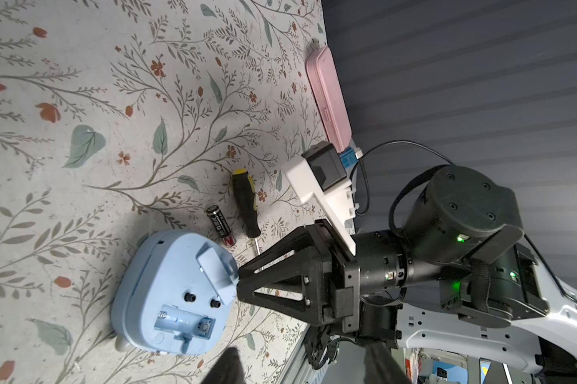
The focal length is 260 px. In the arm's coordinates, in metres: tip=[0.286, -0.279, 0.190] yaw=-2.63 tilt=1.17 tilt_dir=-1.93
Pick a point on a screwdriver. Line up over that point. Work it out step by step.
Screwdriver: pixel (246, 206)
Where the gripper would land: (82, 313)
Offset right in the picture ~ 0.141 m
Offset up in the picture ~ 0.092 m
Picture right, in the arm's axes = (cos(yaw), sin(yaw)) = (cos(-2.63), sin(-2.63)) = (-0.872, -0.490)
Picture up, in the arm's axes = (-sin(yaw), cos(yaw)) = (0.490, -0.872)
Move = offset right * picture right + offset up * picture up = 0.141 * (-0.872, -0.490) + 0.092 * (0.490, -0.872) = (-0.078, -0.149) m
New position = tip + move = (0.286, -0.279) + (-0.078, -0.149) = (0.208, -0.428) m
Length of the move = sqrt((-0.078)**2 + (-0.149)**2) = 0.168 m
Already lined up (within 0.02 m)? 0.168 >= 0.02, so no
